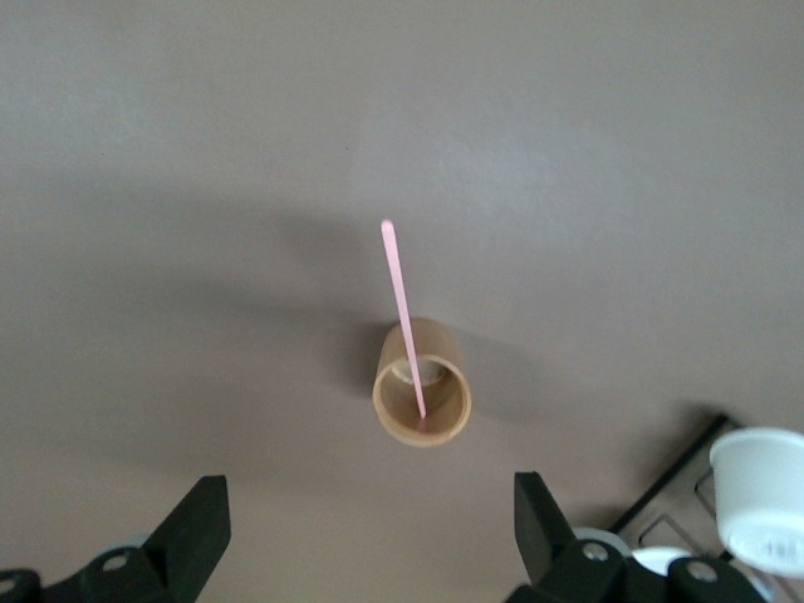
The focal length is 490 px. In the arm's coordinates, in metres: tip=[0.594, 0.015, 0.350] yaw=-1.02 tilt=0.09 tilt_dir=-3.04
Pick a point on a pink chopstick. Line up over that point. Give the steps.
Pink chopstick: at (406, 327)
Going straight down, the gripper lands at: (404, 294)
Gap right in the image: about 0.004 m
Gap up in the image: about -0.003 m
Image right, in the arm's axes = (cos(yaw), sin(yaw)) = (cos(-1.02), sin(-1.02)) = (0.523, -0.852)
Image up, in the arm's axes = (-sin(yaw), cos(yaw)) = (0.852, 0.523)
Move = gap right * image right + gap up * image up = 0.004 * (0.523, -0.852) + (-0.003) * (0.852, 0.523) = (0.000, -0.005) m
Target = tip + move = (0.594, 0.015) + (0.000, -0.005) = (0.594, 0.010) m
Length of the move = sqrt(0.000^2 + (-0.005)^2) = 0.005 m
Already lined up (within 0.02 m)? 0.005 < 0.02, so yes
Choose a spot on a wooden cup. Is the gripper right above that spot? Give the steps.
Wooden cup: at (445, 388)
Going straight down, the gripper lands at: (404, 294)
Gap right in the image: about 0.040 m
Gap up in the image: about -0.086 m
Image right, in the arm's axes = (cos(yaw), sin(yaw)) = (cos(-1.02), sin(-1.02)) = (0.523, -0.852)
Image up, in the arm's axes = (-sin(yaw), cos(yaw)) = (0.852, 0.523)
Move = gap right * image right + gap up * image up = 0.040 * (0.523, -0.852) + (-0.086) * (0.852, 0.523) = (-0.052, -0.079) m
Target = tip + move = (0.594, 0.015) + (-0.052, -0.079) = (0.542, -0.064) m
Length of the move = sqrt((-0.052)^2 + (-0.079)^2) = 0.095 m
Lined up (within 0.02 m)? 0.095 >= 0.02, so no
